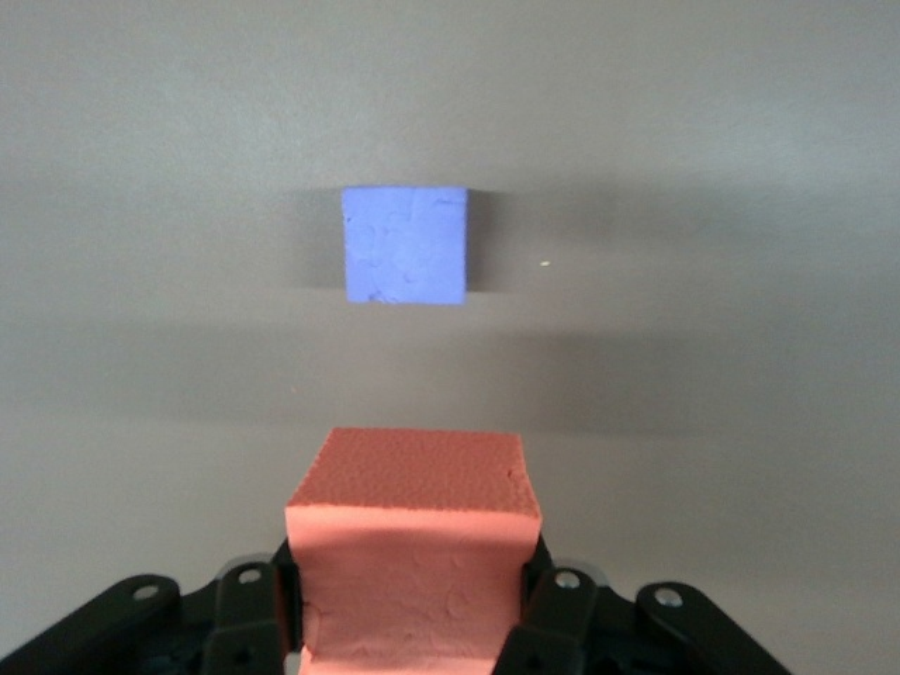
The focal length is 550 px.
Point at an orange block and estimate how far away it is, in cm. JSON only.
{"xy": [414, 526], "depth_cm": 12.1}
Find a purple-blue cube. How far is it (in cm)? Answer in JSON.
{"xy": [404, 232], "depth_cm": 26.8}
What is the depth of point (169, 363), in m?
0.353
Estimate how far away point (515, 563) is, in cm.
12.5
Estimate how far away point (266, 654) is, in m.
0.084
